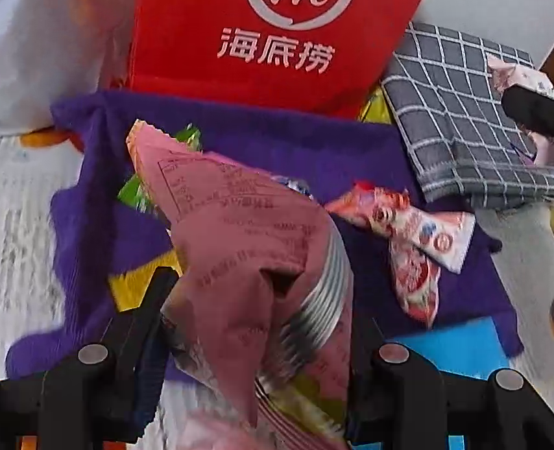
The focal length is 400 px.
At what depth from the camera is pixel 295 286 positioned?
0.265 ft

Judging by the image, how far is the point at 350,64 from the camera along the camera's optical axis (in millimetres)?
323

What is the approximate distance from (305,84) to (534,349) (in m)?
0.342

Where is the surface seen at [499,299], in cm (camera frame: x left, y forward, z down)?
(-19.0, 30.1, 6.9)

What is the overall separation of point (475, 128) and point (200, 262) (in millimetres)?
421

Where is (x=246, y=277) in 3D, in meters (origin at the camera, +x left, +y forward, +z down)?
(0.006, 0.080, 0.011)

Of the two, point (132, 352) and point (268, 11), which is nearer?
point (132, 352)

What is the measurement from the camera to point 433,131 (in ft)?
1.178

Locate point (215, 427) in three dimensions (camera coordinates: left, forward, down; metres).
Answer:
(0.032, 0.203, 0.115)

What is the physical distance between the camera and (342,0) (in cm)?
26.4

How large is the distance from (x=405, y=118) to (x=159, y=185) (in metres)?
0.316

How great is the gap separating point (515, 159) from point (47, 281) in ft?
1.628

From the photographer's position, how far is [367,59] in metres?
0.323

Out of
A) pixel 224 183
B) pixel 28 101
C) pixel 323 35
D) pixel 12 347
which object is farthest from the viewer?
pixel 323 35

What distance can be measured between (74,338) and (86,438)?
143 millimetres

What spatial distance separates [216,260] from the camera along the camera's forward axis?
0.277 ft

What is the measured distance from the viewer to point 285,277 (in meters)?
0.082

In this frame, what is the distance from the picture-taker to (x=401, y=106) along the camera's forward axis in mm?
369

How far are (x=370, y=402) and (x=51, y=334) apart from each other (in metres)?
0.171

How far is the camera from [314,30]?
284 mm

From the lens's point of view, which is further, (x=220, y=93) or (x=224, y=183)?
(x=220, y=93)

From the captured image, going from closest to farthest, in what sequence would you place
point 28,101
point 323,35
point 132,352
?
point 132,352
point 28,101
point 323,35

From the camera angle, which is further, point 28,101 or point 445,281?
point 445,281
